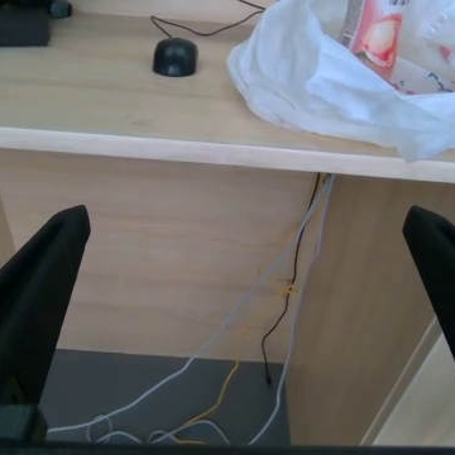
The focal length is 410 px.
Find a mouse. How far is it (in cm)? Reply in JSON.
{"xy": [176, 49], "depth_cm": 46.3}
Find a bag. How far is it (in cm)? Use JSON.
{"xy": [445, 106], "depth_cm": 30.6}
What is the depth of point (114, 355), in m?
1.203
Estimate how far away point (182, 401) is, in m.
1.127
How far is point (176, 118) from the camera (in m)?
0.363
